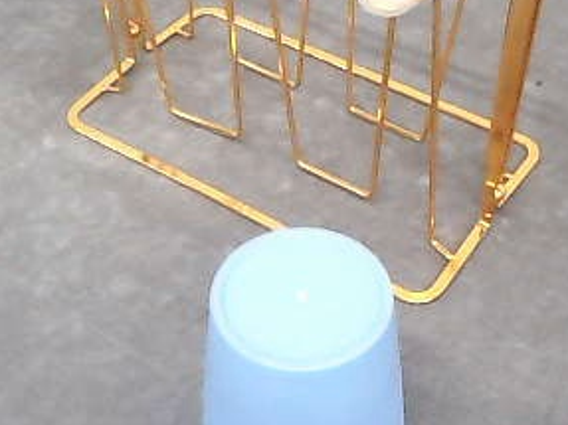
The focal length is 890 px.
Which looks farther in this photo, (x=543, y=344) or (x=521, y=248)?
(x=521, y=248)

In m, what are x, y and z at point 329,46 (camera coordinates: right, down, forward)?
(0.027, -0.097, 0.528)

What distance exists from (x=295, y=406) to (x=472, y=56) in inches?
12.36

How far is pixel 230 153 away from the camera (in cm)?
46.8

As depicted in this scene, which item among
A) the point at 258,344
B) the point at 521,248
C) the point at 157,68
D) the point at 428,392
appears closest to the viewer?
the point at 258,344

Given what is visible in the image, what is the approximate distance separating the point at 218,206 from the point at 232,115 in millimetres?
68

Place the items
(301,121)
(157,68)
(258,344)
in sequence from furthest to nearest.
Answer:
(157,68)
(301,121)
(258,344)

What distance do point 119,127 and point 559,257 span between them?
23.7 centimetres

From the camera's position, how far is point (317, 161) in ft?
1.520

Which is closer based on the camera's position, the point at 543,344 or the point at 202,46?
the point at 543,344

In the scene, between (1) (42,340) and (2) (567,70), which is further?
(2) (567,70)

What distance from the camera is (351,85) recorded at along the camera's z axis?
0.487 m

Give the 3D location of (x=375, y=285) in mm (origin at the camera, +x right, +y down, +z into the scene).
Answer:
(28, 22, 272)

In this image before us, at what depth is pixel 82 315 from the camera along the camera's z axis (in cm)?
39.9

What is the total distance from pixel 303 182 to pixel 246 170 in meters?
0.031

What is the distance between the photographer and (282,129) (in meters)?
0.481

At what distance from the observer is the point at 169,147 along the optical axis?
1.551 feet

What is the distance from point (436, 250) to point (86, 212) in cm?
17.1

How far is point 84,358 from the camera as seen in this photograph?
383mm

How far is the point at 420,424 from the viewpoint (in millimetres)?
358

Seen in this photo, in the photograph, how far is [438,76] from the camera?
38.3 cm

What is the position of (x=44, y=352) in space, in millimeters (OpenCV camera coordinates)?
(-103, 61, 385)

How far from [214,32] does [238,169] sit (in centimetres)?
11.7
